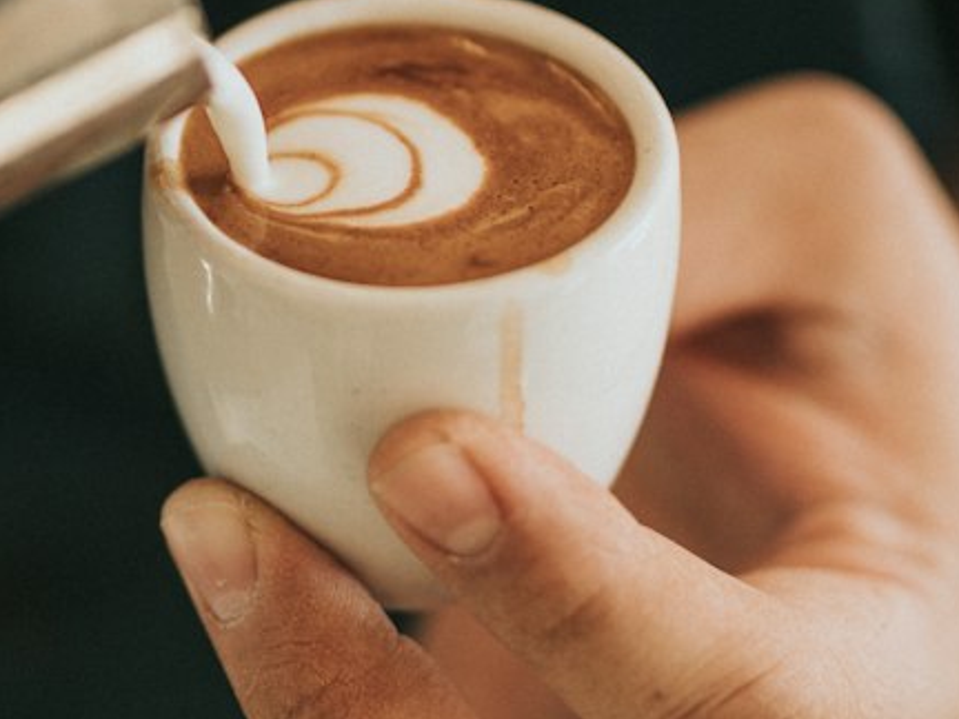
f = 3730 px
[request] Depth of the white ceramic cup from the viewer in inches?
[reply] 18.0 inches
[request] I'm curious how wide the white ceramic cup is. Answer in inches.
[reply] 2.7 inches
